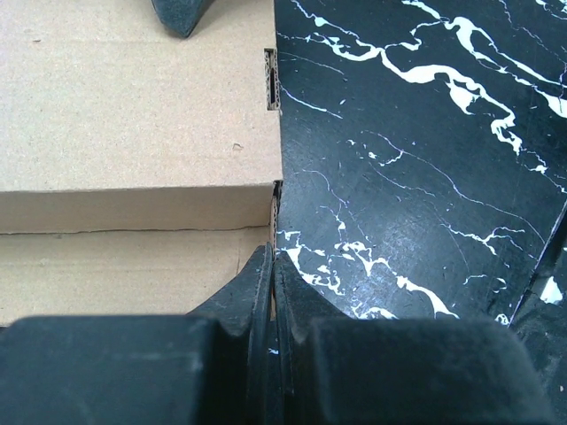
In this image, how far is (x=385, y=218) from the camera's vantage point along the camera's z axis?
18.2cm

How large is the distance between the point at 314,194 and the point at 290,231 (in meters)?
0.024

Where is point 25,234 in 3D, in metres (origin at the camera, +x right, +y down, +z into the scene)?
(-0.125, 0.010, 0.170)

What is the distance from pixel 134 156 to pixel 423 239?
144 millimetres

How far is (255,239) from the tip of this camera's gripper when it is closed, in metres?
0.028

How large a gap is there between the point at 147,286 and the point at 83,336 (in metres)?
0.143

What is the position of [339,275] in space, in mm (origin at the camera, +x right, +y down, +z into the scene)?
(31, 30, 173)

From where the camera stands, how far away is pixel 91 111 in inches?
5.28

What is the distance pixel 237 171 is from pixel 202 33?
0.215 feet

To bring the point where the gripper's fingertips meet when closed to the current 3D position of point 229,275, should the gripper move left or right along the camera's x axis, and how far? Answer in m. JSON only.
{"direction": "left", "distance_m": 0.021}

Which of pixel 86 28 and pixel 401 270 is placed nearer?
pixel 86 28

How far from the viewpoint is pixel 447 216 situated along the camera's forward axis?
0.184 metres

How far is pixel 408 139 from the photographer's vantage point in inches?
7.68

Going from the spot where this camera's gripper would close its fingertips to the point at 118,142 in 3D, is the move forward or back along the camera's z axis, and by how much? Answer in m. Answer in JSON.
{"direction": "back", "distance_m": 0.018}

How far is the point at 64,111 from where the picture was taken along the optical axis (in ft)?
0.438

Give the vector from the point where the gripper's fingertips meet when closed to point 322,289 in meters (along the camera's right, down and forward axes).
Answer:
(0.024, 0.018, 0.022)

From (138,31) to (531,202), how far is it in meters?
0.215

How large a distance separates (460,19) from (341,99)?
0.333 ft

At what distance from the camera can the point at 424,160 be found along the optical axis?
192 mm

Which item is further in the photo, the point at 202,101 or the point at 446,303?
the point at 446,303

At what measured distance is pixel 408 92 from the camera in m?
0.203

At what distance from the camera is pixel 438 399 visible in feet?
0.094

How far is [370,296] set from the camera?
171 mm

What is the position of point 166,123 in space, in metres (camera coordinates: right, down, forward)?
(-0.043, -0.036, 0.135)
